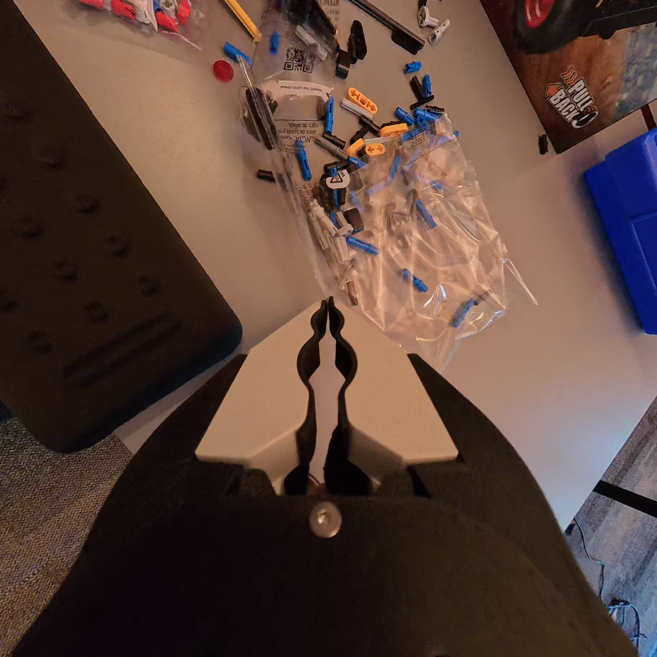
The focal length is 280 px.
In this picture, how far from the camera is pixel 567,397? Measure in centimetres.
Answer: 25.6cm.
For this image, is pixel 100,339 less than 30cm away from the camera?
Answer: Yes.
I'd like the distance from the camera to pixel 336,460. Measure in centimetres.
Answer: 17.9cm.
Next, the distance between pixel 259,458 and pixel 174,79. Measure in centimetres.
Answer: 20.6cm.
How far into the scene is pixel 174,79, counting from the camera? Measure in centimetres.
Answer: 15.5cm.
Looking at this photo, is pixel 209,409 or pixel 619,180 farther from where the picture was taken?
Answer: Pixel 619,180.
Find the distance between pixel 100,339 and pixel 209,409. Measure in centimetres.
Answer: 8.9cm.
I'd like the distance from the camera to pixel 259,458. Measure in centimetres.
Answer: 6.3cm.
